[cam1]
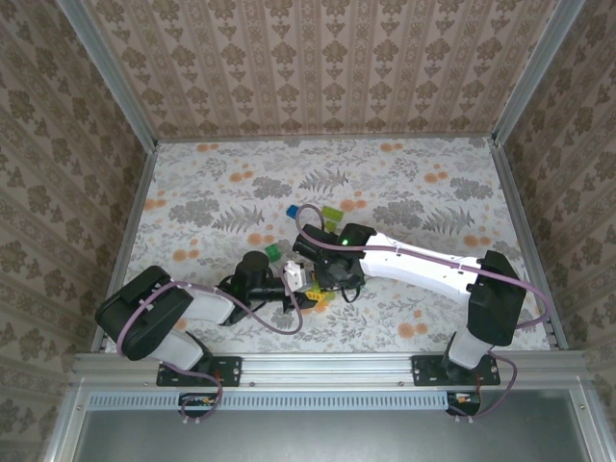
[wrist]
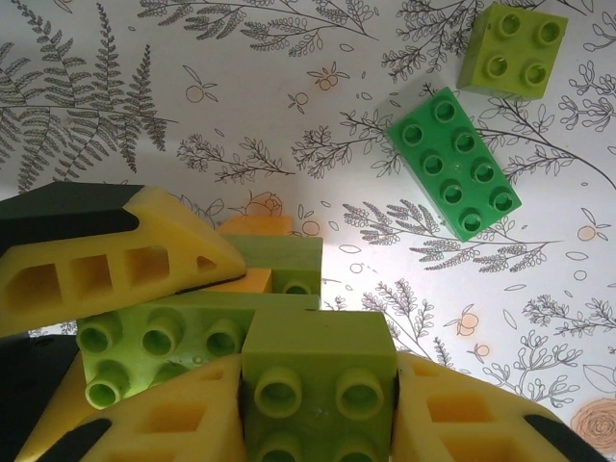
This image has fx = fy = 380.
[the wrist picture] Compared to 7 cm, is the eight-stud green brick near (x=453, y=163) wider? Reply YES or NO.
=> NO
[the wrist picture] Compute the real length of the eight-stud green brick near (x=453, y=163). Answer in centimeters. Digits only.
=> 6.3
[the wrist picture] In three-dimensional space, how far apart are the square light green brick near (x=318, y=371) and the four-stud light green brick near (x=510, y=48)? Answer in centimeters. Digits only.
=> 15.2
